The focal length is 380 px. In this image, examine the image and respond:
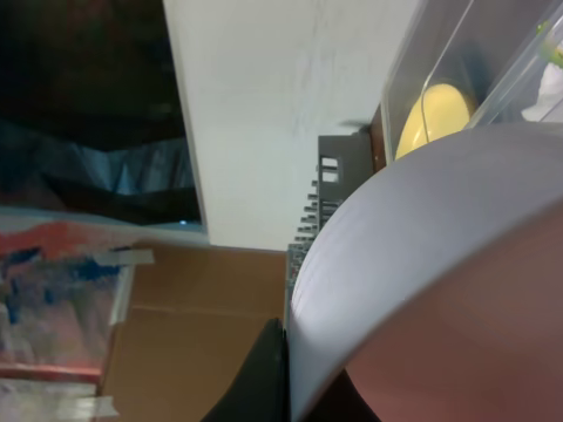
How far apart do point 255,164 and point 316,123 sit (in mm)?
195

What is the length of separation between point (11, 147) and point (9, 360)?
60.2 centimetres

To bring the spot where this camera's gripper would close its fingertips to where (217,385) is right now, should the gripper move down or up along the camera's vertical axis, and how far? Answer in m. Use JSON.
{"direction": "down", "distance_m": 0.469}

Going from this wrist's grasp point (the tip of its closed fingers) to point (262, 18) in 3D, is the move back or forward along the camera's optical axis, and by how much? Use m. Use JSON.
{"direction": "forward", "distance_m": 0.461}

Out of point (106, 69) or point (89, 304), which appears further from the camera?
point (89, 304)

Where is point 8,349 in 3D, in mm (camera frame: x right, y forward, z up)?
(-776, 1091, -396)

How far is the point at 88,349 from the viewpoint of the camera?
111.4 cm

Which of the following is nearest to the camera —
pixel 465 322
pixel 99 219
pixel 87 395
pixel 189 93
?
pixel 465 322

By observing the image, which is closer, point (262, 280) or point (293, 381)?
point (293, 381)

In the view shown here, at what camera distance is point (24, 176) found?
1062mm

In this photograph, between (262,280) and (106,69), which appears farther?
(262,280)

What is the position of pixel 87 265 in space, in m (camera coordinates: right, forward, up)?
(-0.617, 1.220, -0.174)

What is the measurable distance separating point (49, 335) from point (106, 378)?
21.3 cm

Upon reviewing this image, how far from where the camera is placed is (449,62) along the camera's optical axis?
410 mm

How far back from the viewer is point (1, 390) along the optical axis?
104.9 centimetres

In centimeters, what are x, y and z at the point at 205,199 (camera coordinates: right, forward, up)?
(-20.3, 103.4, 3.0)

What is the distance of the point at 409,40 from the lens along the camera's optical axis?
54.5 cm

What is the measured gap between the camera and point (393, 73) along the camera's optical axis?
23.92 inches

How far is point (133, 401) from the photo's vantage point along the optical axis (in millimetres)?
1065

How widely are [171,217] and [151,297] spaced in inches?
10.08

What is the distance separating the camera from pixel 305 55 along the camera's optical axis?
608mm

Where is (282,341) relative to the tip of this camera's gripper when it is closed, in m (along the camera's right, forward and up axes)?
(-0.002, -0.015, 0.007)

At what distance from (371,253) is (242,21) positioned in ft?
1.873

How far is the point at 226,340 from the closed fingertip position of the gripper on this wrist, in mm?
1134

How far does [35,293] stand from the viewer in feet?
3.823

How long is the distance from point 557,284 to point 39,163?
115.9 cm

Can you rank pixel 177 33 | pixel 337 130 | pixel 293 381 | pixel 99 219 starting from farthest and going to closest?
pixel 99 219 > pixel 337 130 > pixel 177 33 > pixel 293 381
